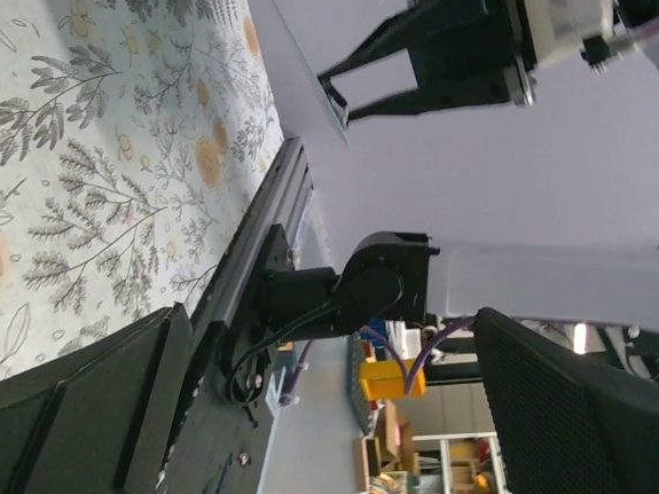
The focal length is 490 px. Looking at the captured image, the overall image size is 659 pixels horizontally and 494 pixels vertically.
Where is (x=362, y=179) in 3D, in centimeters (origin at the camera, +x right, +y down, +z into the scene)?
(4.9, -9.9, 72.1)

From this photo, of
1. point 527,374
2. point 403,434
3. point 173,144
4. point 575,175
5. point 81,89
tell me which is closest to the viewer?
point 527,374

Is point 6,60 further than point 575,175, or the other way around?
point 575,175

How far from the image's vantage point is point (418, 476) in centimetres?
370.8

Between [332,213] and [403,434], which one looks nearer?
[332,213]

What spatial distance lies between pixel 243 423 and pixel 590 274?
282 mm

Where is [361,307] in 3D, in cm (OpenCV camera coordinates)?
(2.5, 4.7, 38.6)

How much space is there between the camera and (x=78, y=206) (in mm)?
228

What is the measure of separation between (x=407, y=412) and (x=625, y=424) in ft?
15.294

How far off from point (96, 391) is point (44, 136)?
0.162m

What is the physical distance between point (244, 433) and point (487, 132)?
50.6cm

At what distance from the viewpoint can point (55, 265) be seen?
20.9 centimetres

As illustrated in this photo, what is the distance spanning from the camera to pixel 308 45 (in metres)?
0.625

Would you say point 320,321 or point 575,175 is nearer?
point 320,321

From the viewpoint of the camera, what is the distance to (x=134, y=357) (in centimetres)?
10.9

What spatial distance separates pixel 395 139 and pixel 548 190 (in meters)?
0.234

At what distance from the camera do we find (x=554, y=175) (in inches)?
27.25

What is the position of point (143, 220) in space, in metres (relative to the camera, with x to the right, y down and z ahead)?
(-0.105, -0.015, 0.280)

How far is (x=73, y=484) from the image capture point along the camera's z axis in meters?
0.085

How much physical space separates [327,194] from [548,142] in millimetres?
317

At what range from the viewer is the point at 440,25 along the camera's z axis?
29.1 cm

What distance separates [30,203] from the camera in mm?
200

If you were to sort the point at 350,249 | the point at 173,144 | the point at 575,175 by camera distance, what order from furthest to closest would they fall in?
the point at 350,249 → the point at 575,175 → the point at 173,144
